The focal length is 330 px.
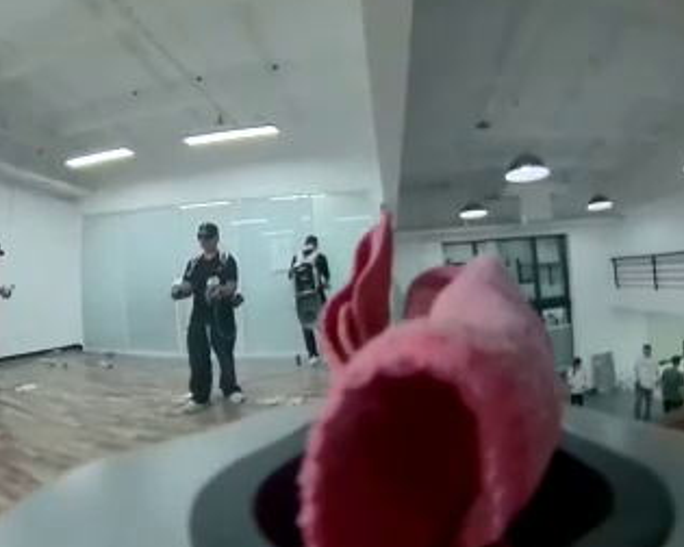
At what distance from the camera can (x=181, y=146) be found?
16.367ft

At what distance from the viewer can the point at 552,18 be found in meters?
2.314

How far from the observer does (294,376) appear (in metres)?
3.712

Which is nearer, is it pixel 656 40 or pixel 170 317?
pixel 656 40

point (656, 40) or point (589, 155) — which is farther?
point (589, 155)

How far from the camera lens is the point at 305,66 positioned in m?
3.524

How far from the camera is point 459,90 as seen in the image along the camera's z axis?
383.1 centimetres

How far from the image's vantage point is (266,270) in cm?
477.7

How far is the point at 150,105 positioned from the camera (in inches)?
161.77

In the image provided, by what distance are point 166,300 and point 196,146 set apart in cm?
243.7

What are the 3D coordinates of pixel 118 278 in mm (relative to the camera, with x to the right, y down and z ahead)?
(-3657, 162, 5053)

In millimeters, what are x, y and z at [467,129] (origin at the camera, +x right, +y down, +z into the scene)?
(2067, -2443, 4842)

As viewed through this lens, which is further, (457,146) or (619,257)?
(619,257)

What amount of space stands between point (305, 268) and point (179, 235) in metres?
2.126

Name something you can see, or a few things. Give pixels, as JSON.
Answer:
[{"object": "pink-red fabric", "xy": [437, 487]}]

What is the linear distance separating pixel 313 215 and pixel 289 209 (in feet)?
1.235

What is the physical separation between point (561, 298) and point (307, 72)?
7.846m

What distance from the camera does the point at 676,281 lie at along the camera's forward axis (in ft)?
14.798
